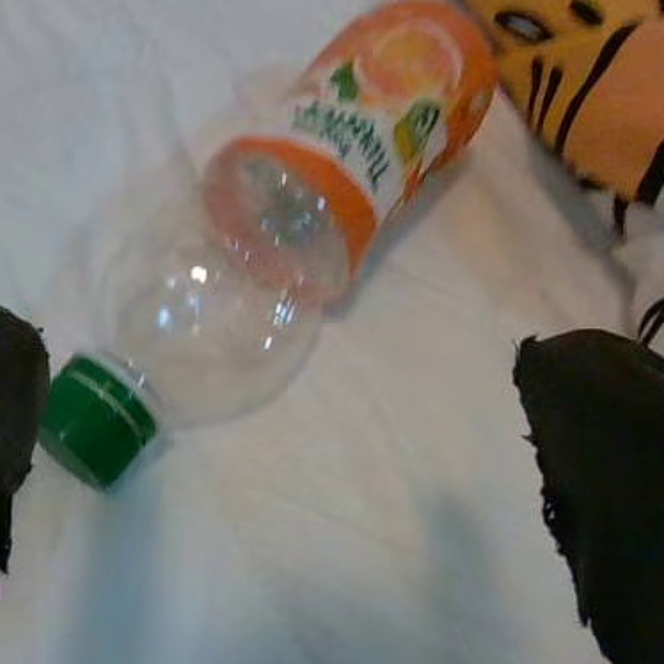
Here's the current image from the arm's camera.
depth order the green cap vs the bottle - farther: the bottle
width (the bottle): 55 millimetres
